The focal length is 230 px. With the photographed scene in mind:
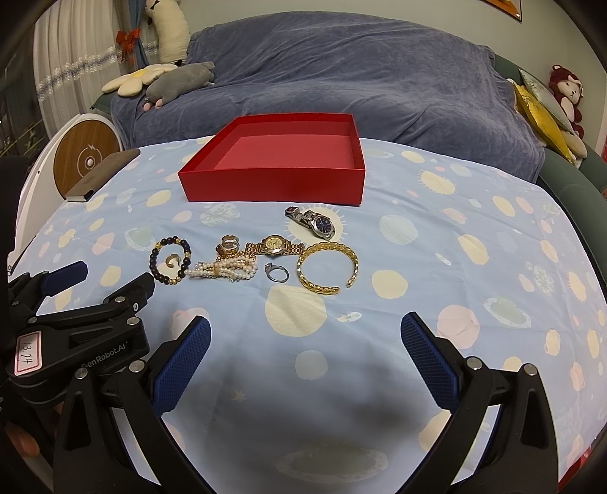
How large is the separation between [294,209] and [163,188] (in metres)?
0.244

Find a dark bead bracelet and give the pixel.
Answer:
(170, 260)

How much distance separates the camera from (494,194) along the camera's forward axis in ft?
1.018

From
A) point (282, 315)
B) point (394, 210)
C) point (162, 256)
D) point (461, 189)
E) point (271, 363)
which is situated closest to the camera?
point (271, 363)

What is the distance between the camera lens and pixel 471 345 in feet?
0.502

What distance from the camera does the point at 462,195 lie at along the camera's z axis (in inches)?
11.99

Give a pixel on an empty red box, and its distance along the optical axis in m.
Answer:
(273, 186), 0.273 m

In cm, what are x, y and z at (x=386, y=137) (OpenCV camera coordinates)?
(30.7, -40.3, 76.0)

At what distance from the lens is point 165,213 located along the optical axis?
11.29 inches

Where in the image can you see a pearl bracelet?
(224, 269)

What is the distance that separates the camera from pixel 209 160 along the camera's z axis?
34.4 centimetres

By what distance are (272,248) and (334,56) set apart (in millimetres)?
1205

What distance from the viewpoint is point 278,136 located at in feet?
1.449

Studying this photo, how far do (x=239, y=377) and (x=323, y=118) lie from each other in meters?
0.446

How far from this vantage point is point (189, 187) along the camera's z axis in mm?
282

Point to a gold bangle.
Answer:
(327,270)

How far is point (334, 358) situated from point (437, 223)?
0.209 m

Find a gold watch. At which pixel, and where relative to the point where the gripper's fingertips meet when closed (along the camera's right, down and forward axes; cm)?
(274, 245), offset (-3.0, -3.8, 9.8)

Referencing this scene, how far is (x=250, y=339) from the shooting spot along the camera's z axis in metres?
0.172

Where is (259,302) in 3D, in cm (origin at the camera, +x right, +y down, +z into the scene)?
(-3.8, 4.8, 19.6)

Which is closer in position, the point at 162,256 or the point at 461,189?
the point at 162,256

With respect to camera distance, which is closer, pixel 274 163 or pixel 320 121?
pixel 274 163

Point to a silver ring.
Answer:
(277, 273)
